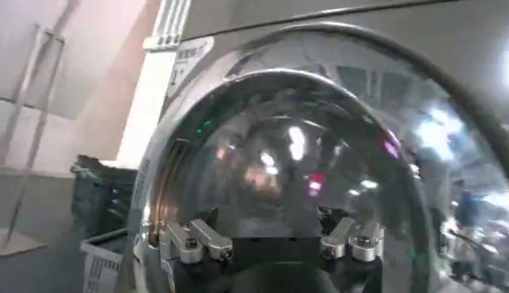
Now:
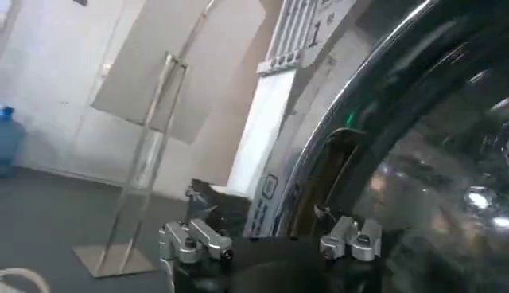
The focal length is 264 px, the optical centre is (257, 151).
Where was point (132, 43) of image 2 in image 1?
out of view
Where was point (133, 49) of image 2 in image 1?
out of view
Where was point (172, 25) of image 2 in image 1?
out of view
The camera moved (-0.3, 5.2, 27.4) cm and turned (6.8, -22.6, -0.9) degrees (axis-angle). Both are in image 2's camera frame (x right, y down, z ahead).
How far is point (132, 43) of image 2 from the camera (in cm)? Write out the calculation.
Match in image 1: out of view, so can't triangulate
Depth by eye ~ 115.7 cm
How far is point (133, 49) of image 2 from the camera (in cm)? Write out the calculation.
Match in image 1: out of view, so can't triangulate
Depth by eye ~ 117.3 cm
